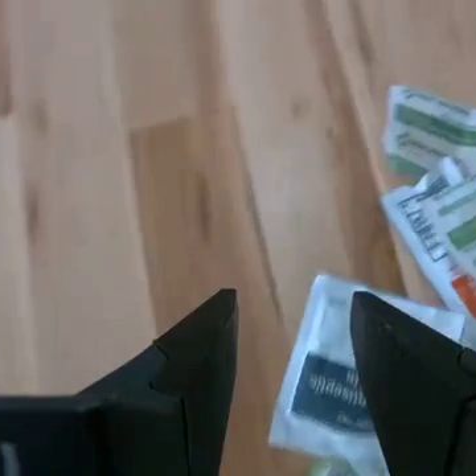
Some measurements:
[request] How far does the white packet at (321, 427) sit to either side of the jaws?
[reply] right by 0.3 inches
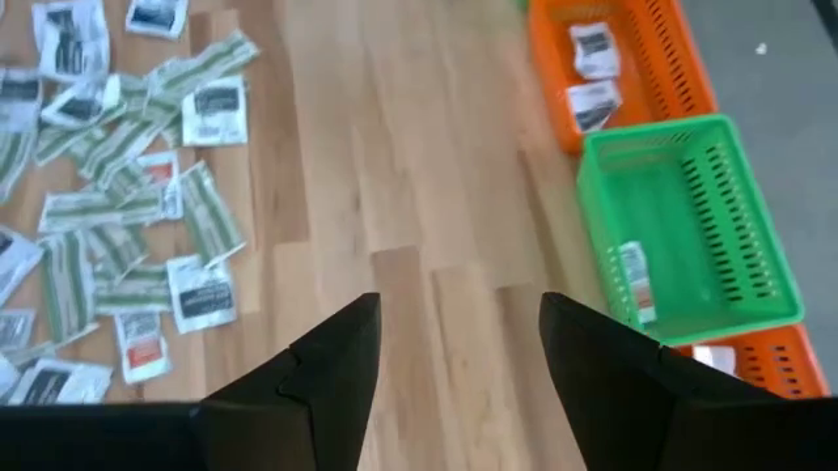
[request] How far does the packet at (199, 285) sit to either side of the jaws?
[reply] left by 7.2 inches
